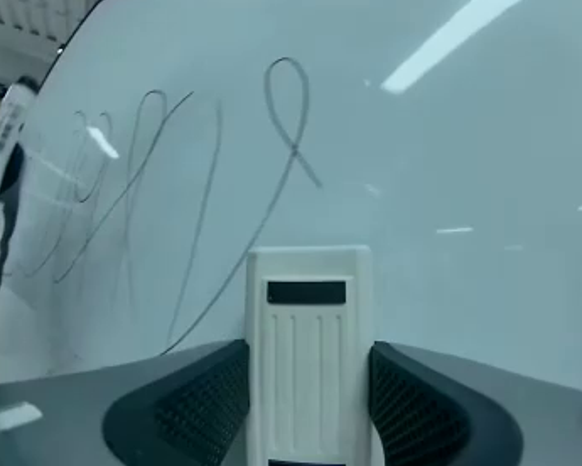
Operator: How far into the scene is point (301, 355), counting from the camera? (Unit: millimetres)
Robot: 92
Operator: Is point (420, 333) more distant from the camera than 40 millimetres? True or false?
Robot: True
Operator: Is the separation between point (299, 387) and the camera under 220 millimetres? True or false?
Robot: True
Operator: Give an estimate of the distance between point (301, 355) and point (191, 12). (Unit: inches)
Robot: 14.1
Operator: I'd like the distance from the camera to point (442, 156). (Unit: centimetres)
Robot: 11.8
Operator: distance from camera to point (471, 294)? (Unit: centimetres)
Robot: 10.2
